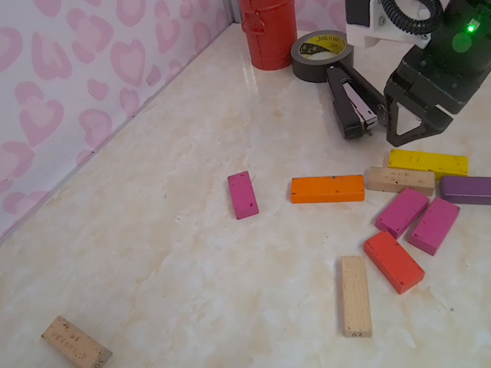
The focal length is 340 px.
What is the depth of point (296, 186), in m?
0.420
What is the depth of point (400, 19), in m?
0.276
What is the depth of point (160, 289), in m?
0.380
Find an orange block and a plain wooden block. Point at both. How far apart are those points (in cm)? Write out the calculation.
Orange block: at (397, 265), depth ≈ 34.1 cm
Plain wooden block: at (356, 314), depth ≈ 31.9 cm
Gap in the image plane ≈ 6.0 cm
Depth gap = 34.1 - 31.9 = 2.2 cm
Total distance = √(gap in the image plane² + depth gap²) = √(6.0² + 2.2²) = 6.4 cm
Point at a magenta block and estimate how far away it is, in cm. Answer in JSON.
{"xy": [404, 210], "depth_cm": 37.9}
